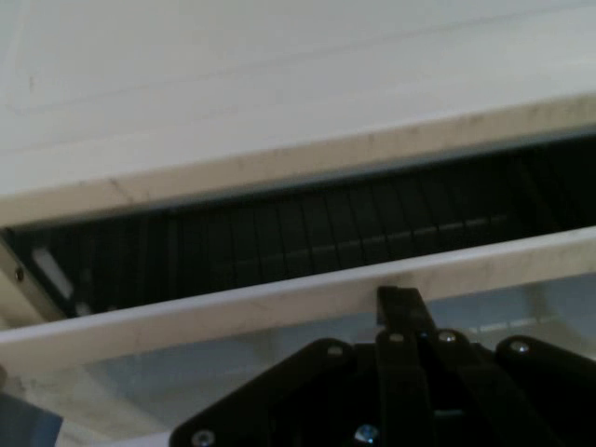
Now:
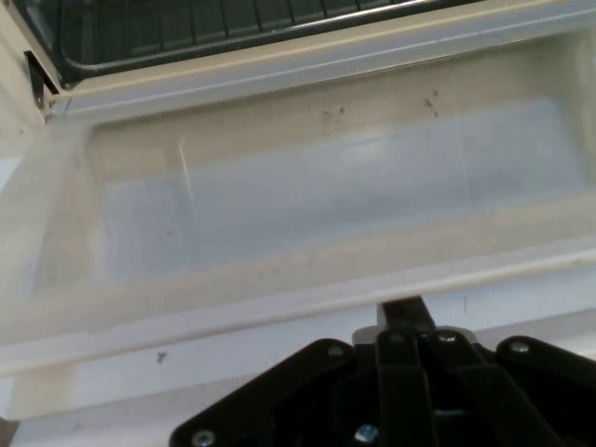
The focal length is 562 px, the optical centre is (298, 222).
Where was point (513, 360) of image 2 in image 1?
on the gripper
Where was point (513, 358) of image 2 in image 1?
on the gripper
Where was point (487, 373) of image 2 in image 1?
on the gripper
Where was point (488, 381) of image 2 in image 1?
on the gripper
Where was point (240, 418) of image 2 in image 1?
on the gripper
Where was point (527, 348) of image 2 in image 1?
on the gripper
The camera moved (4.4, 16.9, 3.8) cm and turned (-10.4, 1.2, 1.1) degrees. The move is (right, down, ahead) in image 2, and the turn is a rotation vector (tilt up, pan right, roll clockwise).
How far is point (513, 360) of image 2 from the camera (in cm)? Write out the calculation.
In image 1: it moves with the camera, so can't triangulate
Depth by eye ~ 12.8 cm
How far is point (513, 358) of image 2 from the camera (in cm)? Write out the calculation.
In image 1: it moves with the camera, so can't triangulate
Depth by eye ~ 12.9 cm
